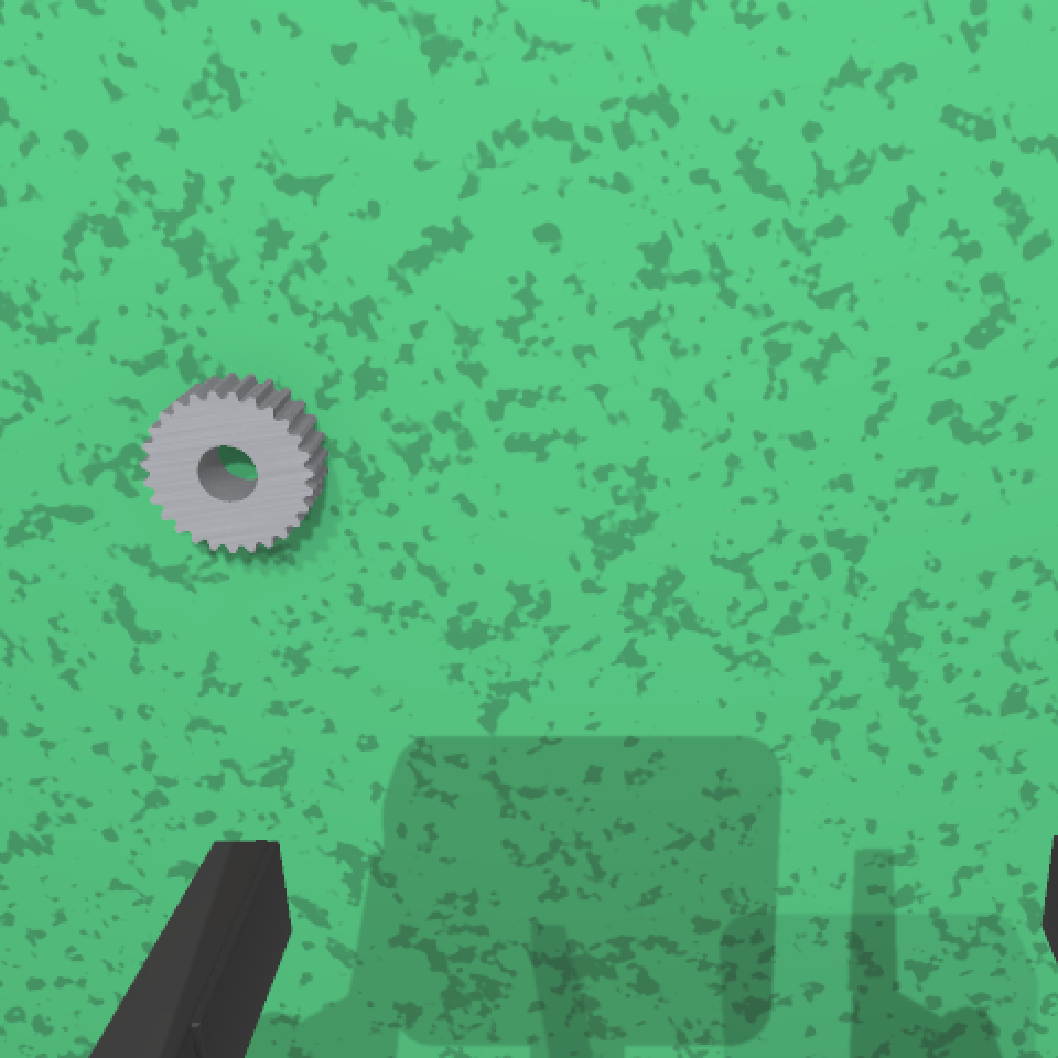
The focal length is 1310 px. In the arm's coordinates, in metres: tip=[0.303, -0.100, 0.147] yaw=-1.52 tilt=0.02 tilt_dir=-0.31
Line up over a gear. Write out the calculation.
Gear: at (214, 488)
Going straight down, the gripper lands at: (656, 489)
Offset right in the image ≈ -0.080 m
Offset up in the image ≈ 0.004 m
Image right, in the arm's axes = (cos(yaw), sin(yaw)) = (cos(-1.52), sin(-1.52)) = (0.051, -0.999)
Image up, in the arm's axes = (-sin(yaw), cos(yaw)) = (0.999, 0.051)
Move = offset right × image right + offset up × image up = -0.080 × (0.051, -0.999) + 0.004 × (0.999, 0.051) = (0.000, 0.080) m
Goal = tip + move = (0.303, -0.100) + (0.000, 0.080) = (0.303, -0.020) m
Distance to move = √(0.000² + 0.080²) = 0.080 m
Lined up before the move (within 0.02 m)? 0.080 ≥ 0.02, so no
